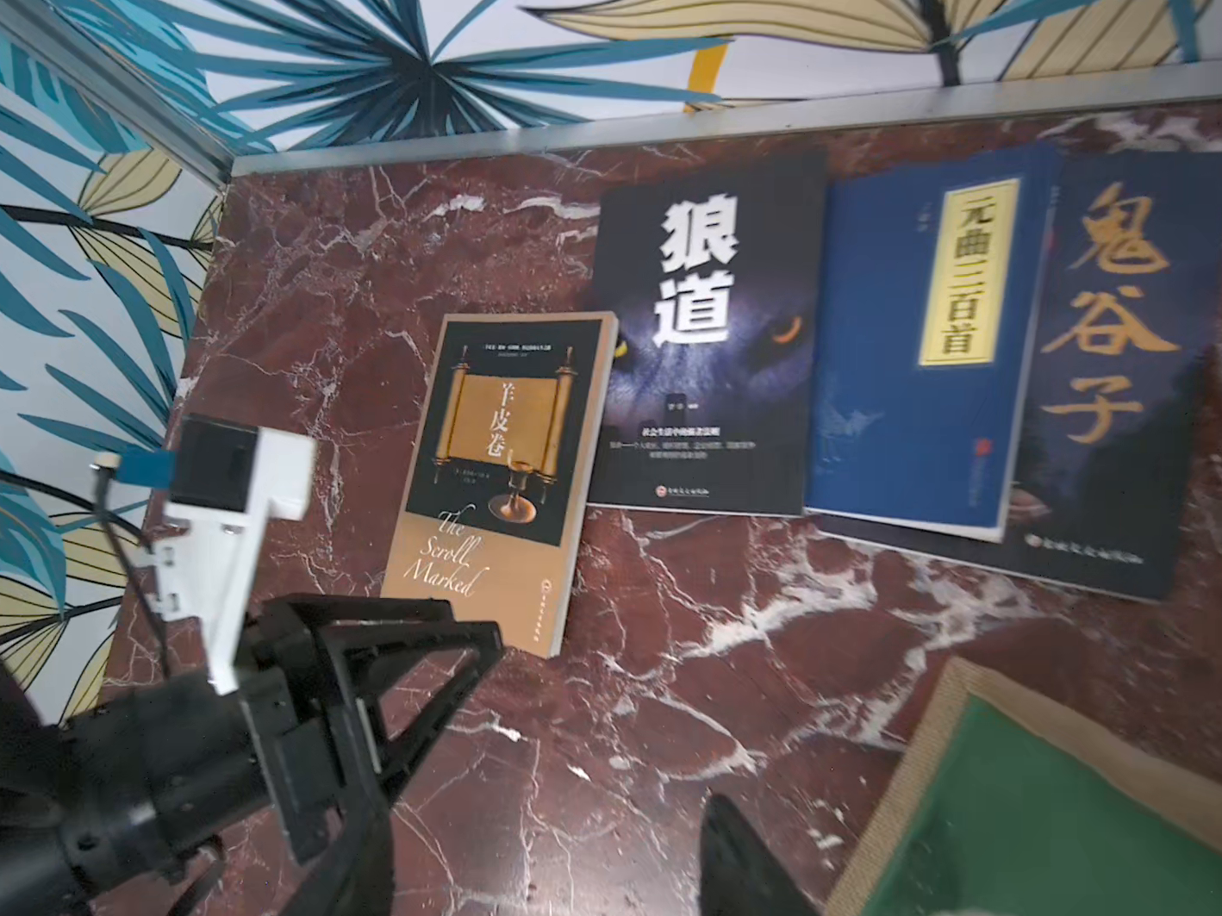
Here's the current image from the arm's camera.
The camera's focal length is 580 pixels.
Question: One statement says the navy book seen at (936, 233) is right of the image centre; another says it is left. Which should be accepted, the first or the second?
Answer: the first

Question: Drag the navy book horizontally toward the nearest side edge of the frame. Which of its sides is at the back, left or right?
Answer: left

